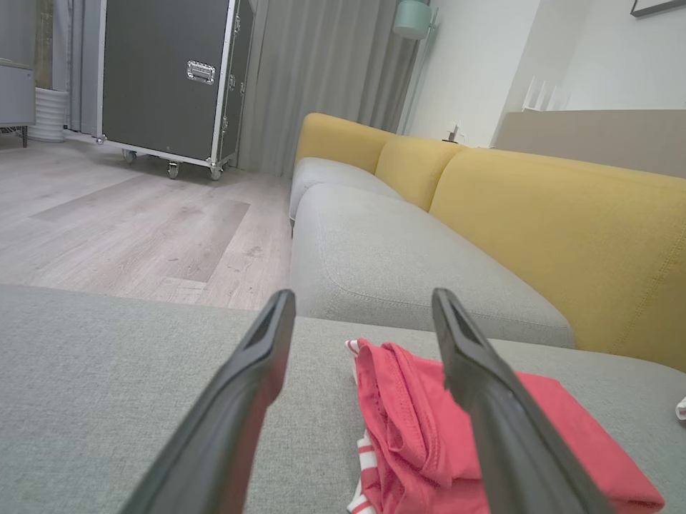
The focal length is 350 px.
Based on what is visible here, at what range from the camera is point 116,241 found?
131.2 centimetres

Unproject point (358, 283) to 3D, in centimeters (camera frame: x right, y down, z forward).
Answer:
(2.7, 4.6, 61.4)

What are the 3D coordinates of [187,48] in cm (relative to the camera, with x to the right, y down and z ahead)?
(-93.2, -125.6, 215.5)

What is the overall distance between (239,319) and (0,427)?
0.659ft

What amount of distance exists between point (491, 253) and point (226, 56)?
2029mm

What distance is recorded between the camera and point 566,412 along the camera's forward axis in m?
0.26

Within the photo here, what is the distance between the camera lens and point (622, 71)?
1.38m

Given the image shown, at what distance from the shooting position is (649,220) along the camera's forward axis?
644 mm

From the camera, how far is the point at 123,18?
2.06m

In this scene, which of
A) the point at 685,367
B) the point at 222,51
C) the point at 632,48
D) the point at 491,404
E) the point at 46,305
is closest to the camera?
the point at 491,404

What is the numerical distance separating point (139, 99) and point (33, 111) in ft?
2.24

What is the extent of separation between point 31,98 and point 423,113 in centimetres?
270.6

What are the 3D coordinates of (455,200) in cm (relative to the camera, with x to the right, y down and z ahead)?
(46.5, -23.5, 143.2)

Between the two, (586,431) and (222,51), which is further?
(222,51)

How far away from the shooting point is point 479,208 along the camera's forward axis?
1.24 meters

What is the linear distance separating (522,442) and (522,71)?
209.0cm

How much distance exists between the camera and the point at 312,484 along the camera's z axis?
196mm

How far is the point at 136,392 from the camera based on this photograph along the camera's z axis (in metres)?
0.24

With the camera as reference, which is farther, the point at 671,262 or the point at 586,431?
the point at 671,262

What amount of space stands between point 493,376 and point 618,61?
6.366 ft

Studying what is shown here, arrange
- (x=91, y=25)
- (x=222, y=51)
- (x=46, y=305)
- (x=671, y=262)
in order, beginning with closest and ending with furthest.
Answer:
(x=46, y=305)
(x=671, y=262)
(x=222, y=51)
(x=91, y=25)

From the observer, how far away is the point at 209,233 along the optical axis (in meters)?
1.61

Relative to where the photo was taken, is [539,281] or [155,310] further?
[539,281]
